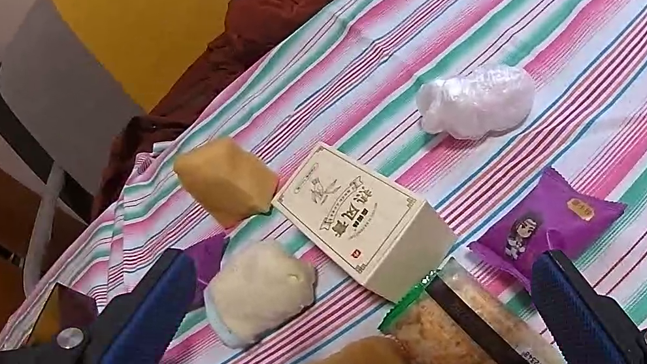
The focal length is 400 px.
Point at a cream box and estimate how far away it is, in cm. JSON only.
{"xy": [376, 228], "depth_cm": 19.4}
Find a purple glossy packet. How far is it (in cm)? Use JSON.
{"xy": [554, 216], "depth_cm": 16.7}
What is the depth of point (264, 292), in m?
0.23
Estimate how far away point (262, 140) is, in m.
0.38
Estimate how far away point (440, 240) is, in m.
0.21
